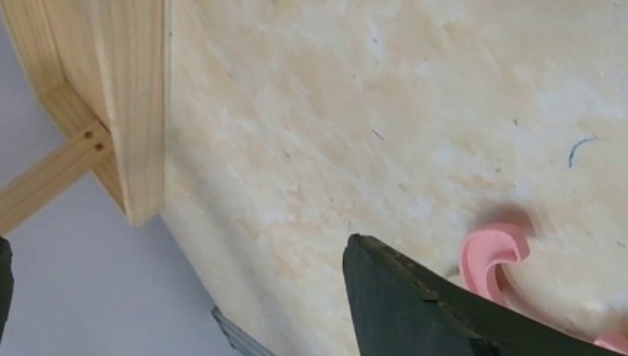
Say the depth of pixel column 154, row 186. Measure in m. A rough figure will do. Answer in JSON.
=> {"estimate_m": 0.68}
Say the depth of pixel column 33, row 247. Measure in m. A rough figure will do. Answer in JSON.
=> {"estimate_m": 0.81}
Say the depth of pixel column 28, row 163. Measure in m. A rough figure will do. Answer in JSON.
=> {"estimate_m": 0.79}
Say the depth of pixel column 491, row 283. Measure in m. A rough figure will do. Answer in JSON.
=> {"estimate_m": 0.29}
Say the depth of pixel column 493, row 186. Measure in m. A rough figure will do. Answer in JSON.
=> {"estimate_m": 0.27}
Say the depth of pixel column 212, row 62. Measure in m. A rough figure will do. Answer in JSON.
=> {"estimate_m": 0.41}
